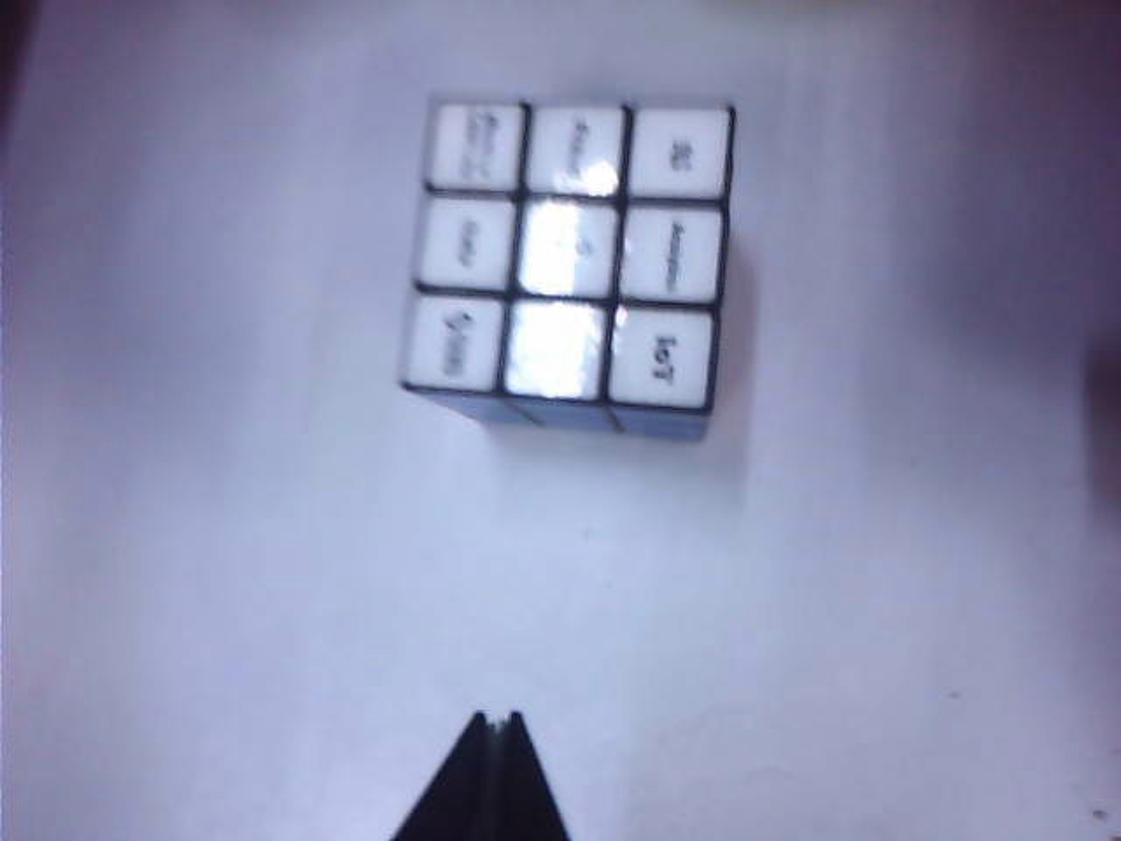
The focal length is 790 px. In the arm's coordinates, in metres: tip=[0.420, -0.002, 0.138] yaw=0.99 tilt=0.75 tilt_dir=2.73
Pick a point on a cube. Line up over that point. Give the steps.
Cube: pixel (573, 232)
Spot straight below the gripper: (601, 651)
Error right in the picture ≈ 0.002 m
Error up in the picture ≈ 0.080 m
Picture right, in the arm's axes = (cos(yaw), sin(yaw)) = (cos(0.99), sin(0.99)) = (0.549, 0.836)
Picture up, in the arm's axes = (-sin(yaw), cos(yaw)) = (-0.836, 0.549)
Move = error right × picture right + error up × picture up = 0.002 × (0.549, 0.836) + 0.080 × (-0.836, 0.549) = (-0.066, 0.046) m
Target = tip + move = (0.420, -0.002) + (-0.066, 0.046) = (0.354, 0.044) m
Length of the move = √((-0.066)² + 0.046²) = 0.080 m
Lined up to begin with (within 0.02 m)? 0.080 ≥ 0.02, so no
